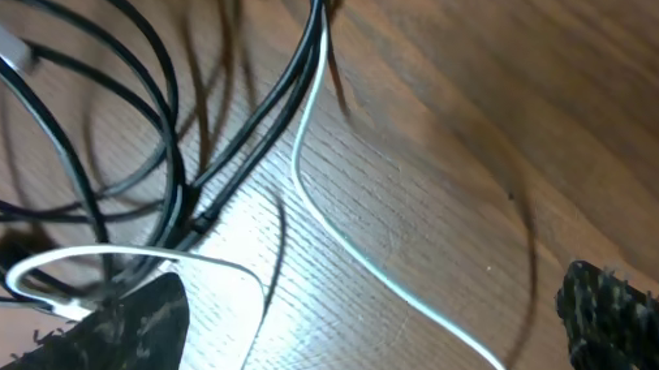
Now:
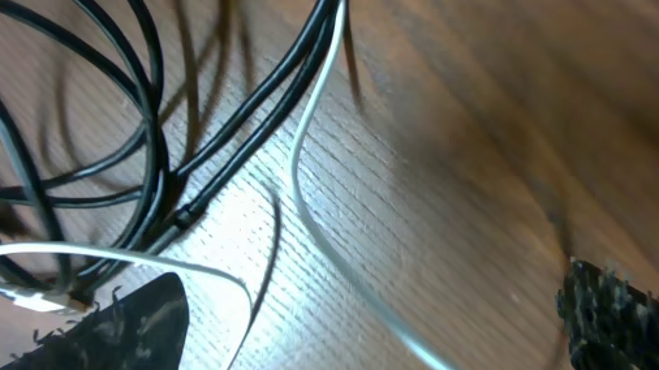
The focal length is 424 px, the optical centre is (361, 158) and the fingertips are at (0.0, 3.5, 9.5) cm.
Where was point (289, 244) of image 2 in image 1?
[294, 239]
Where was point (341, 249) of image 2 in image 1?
[340, 239]
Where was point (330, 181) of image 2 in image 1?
[324, 181]
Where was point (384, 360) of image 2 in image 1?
[383, 334]
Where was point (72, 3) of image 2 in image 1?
[103, 48]
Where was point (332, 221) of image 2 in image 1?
[329, 215]
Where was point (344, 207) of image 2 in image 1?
[338, 203]
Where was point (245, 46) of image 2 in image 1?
[246, 73]
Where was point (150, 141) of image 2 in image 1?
[170, 159]
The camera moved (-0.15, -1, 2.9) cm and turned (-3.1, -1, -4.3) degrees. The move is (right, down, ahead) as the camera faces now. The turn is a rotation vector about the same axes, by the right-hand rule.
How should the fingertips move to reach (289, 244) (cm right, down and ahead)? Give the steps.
In image 1: (294, 239)
Lens distortion: small
Corrected for the turn = (294, 239) rotated by (3.1, 1, 4.3) degrees = (297, 210)
Parallax in y = 210 - 244 = -34 px
Pixels from centre = 210 - 158 = 52 px
Depth = (focal length * move down - pixels from centre * move ahead) / parallax = (424 * (-1) - 52 * 2.9) / (-34) = (-424 - 150.8) / (-34) = -574.8 / (-34) = 16.9 cm
Right of the camera = (x - centre x) * depth / focal length = (289 - 361) * 16.9 / 424 = -2.9 cm
Down from the camera = (y - centre y) * depth / focal length = (244 - 158) * 16.9 / 424 = 3.4 cm
Offset = (right, down, depth) - fingertips = (-2.9, 3.4, 16.9) - (0.0, 3.5, 9.5) = (-2.9, -0.1, 7.4) cm
Between the fingers? no
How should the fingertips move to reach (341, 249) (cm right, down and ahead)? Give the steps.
In image 1: (340, 239)
Lens distortion: small
Corrected for the turn = (340, 239) rotated by (3.1, 1, 4.3) degrees = (342, 214)
Parallax in y = 214 - 249 = -35 px
Pixels from centre = 214 - 158 = 56 px
Depth = (focal length * move down - pixels from centre * move ahead) / parallax = (424 * (-1) - 56 * 2.9) / (-35) = (-424 - 162.4) / (-35) = -586.4 / (-35) = 16.8 cm
Right of the camera = (x - centre x) * depth / focal length = (341 - 361) * 16.8 / 424 = -0.8 cm
Down from the camera = (y - centre y) * depth / focal length = (249 - 158) * 16.8 / 424 = 3.6 cm
Offset = (right, down, depth) - fingertips = (-0.8, 3.6, 16.8) - (0.0, 3.5, 9.5) = (-0.8, 0.1, 7.3) cm
Between the fingers? no
